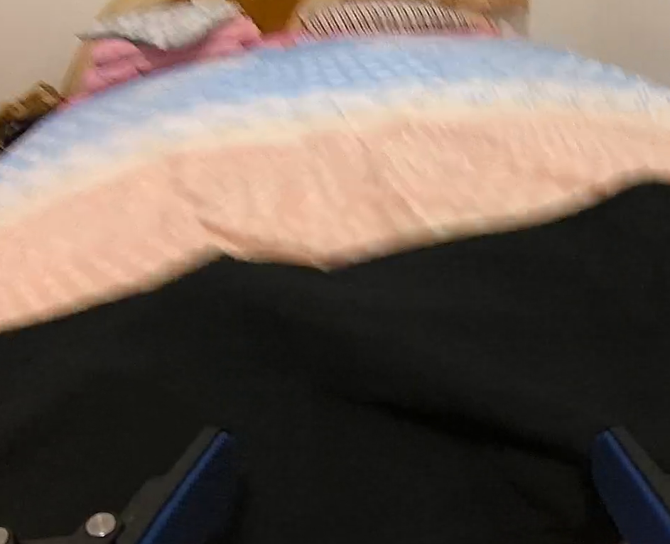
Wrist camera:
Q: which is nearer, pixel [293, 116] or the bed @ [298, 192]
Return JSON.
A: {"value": "bed @ [298, 192]"}
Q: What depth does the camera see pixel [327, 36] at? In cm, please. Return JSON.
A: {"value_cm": 129}
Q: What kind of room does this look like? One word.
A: Bedroom
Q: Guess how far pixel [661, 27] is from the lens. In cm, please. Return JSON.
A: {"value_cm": 126}
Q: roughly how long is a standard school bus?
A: About 11 to 12 m
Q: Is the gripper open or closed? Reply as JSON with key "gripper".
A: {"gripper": "open"}
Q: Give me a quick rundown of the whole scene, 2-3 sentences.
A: A large bed-like surface fills the view, with black fabric in front and a pink, cream and blue banded cloth behind it. At the far end there are folded or piled fabrics in pink, grey and stripes against a pale wall. Two blue-padded gripper fingers show at the bottom corners, and the image is a bit blurry.
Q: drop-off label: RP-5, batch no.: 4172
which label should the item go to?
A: RP-5
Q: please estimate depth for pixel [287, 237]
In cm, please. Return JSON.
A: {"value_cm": 27}
